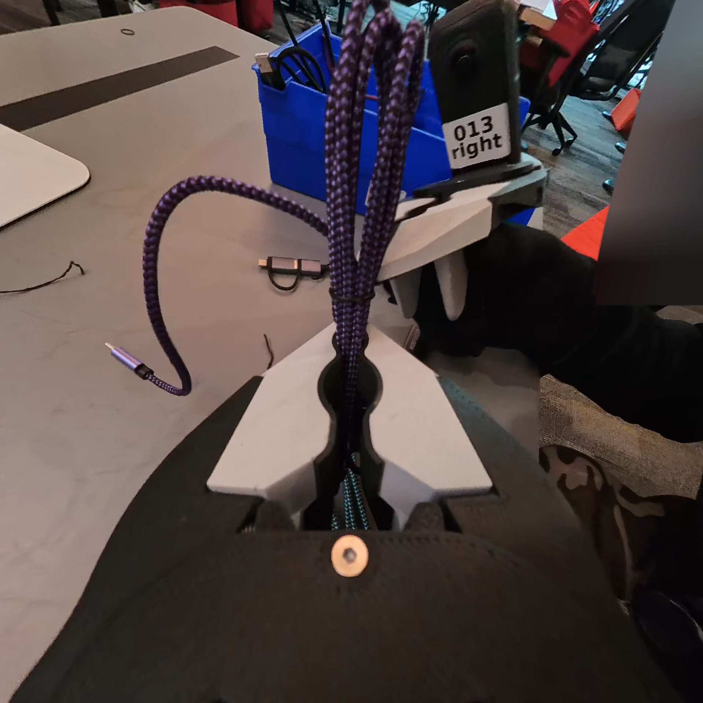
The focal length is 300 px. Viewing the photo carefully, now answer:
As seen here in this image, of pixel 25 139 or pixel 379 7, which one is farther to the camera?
pixel 25 139

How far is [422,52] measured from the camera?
6.9 centimetres

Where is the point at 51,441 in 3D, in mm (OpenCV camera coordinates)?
(-176, 53, 173)

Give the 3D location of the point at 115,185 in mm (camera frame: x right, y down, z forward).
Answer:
(-230, -162, 289)

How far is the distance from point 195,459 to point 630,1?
8.599ft

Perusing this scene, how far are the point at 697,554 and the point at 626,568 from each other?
62 millimetres

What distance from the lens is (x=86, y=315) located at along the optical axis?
217mm

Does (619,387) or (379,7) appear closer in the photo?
(379,7)

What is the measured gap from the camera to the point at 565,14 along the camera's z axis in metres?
1.497

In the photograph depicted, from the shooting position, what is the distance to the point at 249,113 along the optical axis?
1.364 ft

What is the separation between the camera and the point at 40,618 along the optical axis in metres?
0.138

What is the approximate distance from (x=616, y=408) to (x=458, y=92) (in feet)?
0.945

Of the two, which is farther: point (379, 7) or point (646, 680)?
point (379, 7)

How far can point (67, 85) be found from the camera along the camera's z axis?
0.356 m

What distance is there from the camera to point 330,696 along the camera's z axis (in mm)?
36

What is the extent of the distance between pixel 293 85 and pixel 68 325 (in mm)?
263

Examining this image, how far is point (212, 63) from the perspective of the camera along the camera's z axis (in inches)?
18.46

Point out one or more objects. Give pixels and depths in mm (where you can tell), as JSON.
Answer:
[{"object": "purple cable", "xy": [344, 159]}, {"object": "glossy blue plastic bin", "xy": [304, 125], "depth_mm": 280}]
